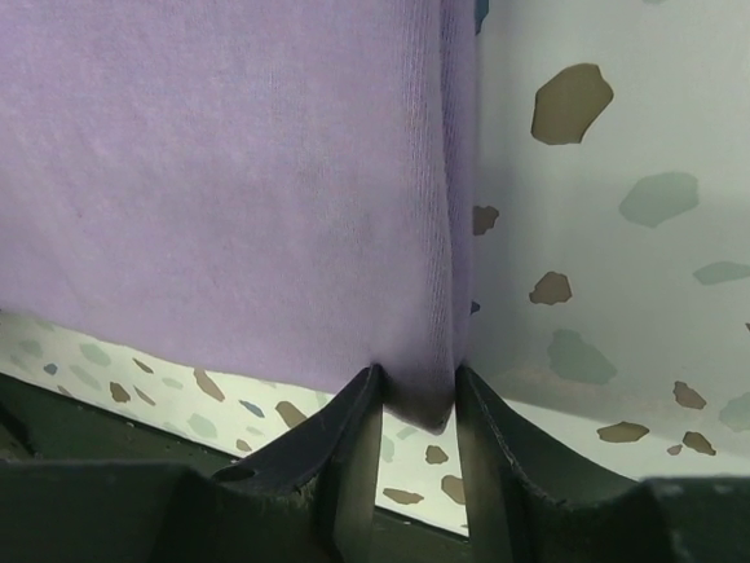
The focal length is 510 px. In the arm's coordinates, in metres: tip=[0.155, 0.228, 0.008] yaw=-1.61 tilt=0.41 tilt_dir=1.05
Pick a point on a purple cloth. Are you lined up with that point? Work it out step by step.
Purple cloth: pixel (237, 177)
Spot straight below the gripper: (419, 379)
Gap right in the picture ≈ -0.046 m
Gap up in the picture ≈ 0.056 m
Picture right, in the arm's axes = (cos(yaw), sin(yaw)) = (cos(-1.61), sin(-1.61)) = (-0.039, -0.999)
Picture up, in the arm's axes = (-sin(yaw), cos(yaw)) = (0.999, -0.039)
Move = gap right * picture right + gap up * picture up = -0.046 * (-0.039, -0.999) + 0.056 * (0.999, -0.039) = (0.058, 0.044) m
New position = tip + move = (0.155, 0.228) + (0.058, 0.044) = (0.213, 0.272) m
Distance to move = sqrt(0.058^2 + 0.044^2) = 0.073 m
Lined up (within 0.02 m)? 0.073 >= 0.02, so no
